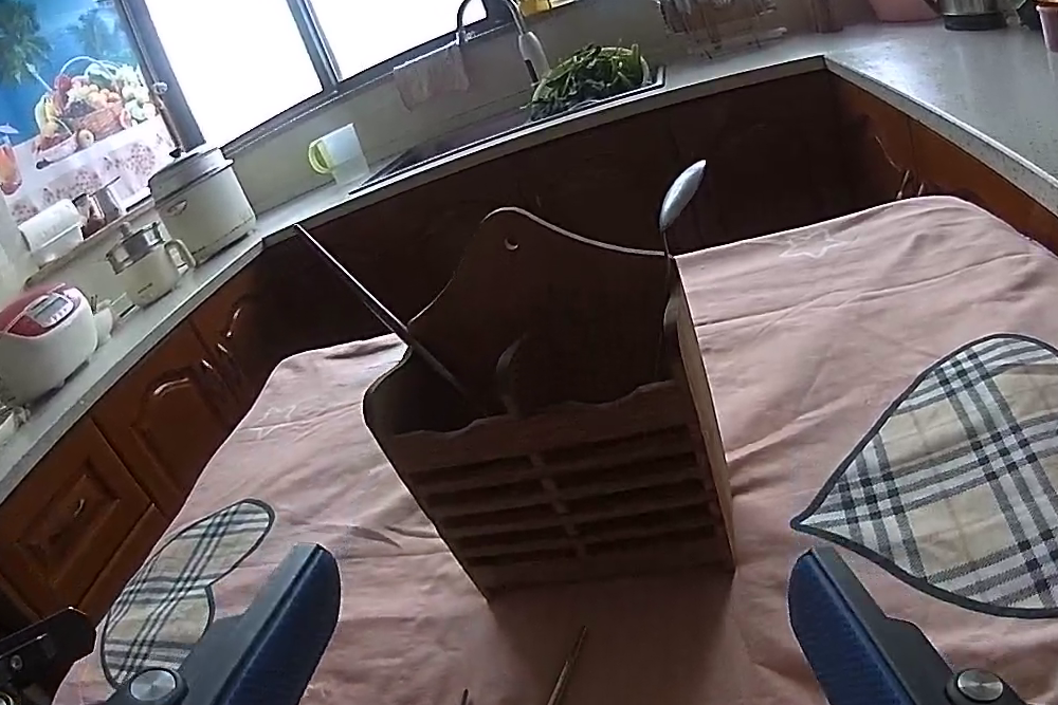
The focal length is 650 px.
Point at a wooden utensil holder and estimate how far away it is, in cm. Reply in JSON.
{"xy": [589, 467], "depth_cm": 28.5}
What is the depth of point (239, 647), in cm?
8.3
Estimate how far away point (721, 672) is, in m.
0.260
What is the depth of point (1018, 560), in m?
0.233
